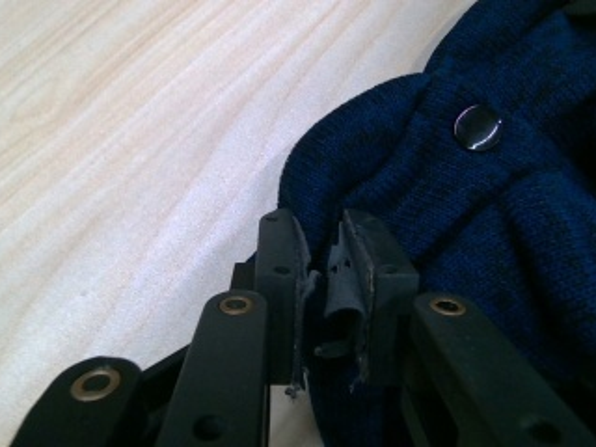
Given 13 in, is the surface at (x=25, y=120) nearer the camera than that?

yes

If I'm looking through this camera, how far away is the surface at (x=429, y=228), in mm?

roughly 90 mm

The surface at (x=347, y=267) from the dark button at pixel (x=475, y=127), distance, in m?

roughly 0.04 m

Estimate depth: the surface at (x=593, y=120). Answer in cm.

roughly 9 cm

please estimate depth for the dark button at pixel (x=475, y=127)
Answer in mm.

roughly 92 mm

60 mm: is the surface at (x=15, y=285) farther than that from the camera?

yes

